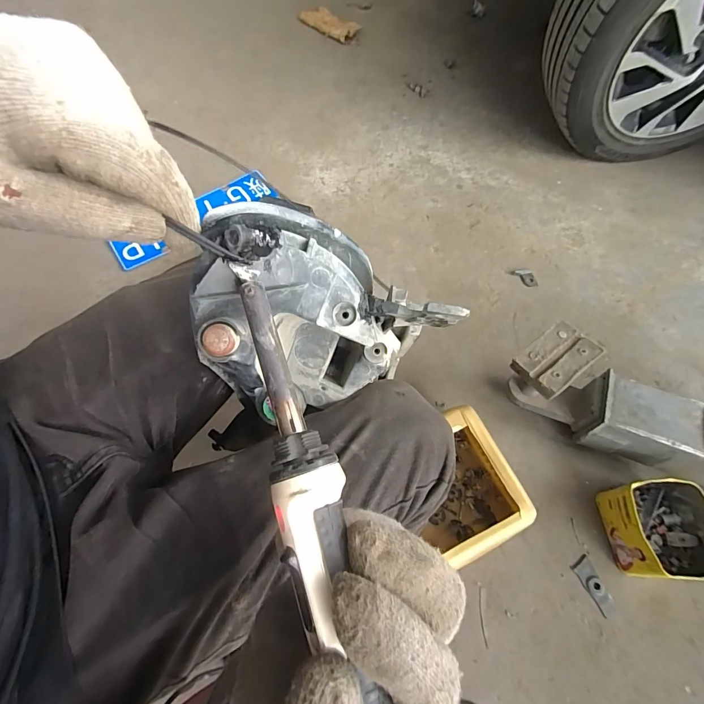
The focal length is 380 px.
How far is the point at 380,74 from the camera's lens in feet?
4.25

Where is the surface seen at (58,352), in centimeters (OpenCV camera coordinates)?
(-25.1, 0.0, 32.4)

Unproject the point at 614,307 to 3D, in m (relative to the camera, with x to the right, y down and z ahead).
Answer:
(0.590, -0.100, 0.851)

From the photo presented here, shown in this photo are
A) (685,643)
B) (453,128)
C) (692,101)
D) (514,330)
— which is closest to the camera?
(685,643)

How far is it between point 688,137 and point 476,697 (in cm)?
135.3

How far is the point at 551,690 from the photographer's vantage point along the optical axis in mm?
546

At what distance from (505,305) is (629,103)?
585 millimetres

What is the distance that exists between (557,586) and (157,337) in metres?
0.69

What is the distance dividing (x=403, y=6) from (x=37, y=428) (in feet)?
6.51

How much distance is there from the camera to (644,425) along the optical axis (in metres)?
0.60

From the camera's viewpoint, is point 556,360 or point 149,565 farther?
point 556,360

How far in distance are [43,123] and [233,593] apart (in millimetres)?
278

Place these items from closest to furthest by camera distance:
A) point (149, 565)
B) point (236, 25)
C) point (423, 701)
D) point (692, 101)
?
point (423, 701) → point (149, 565) → point (692, 101) → point (236, 25)

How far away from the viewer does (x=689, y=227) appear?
96.0cm

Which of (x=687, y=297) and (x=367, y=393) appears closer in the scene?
(x=367, y=393)

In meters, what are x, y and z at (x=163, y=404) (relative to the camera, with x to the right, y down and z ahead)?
(-0.171, 0.047, 0.344)

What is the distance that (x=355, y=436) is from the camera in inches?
11.82

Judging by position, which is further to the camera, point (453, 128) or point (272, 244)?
point (453, 128)

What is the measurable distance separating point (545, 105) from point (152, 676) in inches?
60.31

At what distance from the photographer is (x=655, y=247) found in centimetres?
93.7

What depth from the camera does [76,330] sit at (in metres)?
0.33

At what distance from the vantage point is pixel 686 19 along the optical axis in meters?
0.75

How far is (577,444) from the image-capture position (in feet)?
2.31
